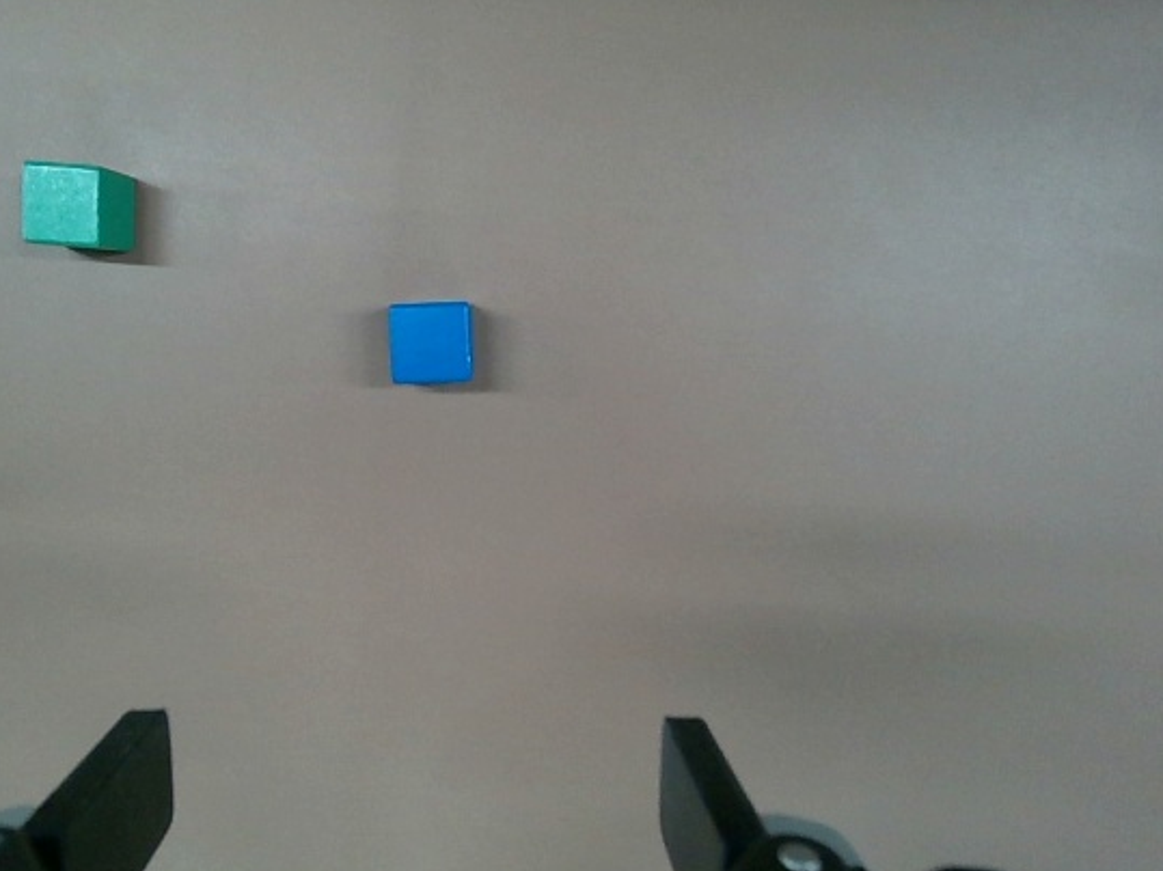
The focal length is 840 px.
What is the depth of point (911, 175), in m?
0.542
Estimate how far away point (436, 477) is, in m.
0.580
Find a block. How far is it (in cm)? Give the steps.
Location: (78, 208)
Edge pixels: (76, 247), (81, 165)
Size in pixels = sqrt((81 - 76)**2 + (247 - 165)**2) = 82 px
True size ~ 5.0 cm
Distance = focal length * true size / size in pixels = 840 * 5.0 / 82 = 51.2 cm
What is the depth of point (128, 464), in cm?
58.6
